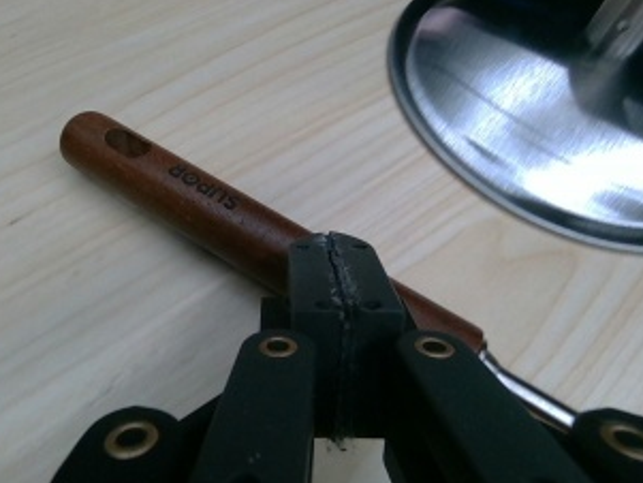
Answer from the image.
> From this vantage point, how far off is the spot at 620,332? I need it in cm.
13.5 centimetres
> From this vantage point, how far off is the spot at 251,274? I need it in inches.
4.5 inches
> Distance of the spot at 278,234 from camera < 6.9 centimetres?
No
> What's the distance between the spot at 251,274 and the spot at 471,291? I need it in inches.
2.5 inches
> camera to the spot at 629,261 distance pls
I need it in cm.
14.8 centimetres
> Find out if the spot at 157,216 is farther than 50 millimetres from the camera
Yes
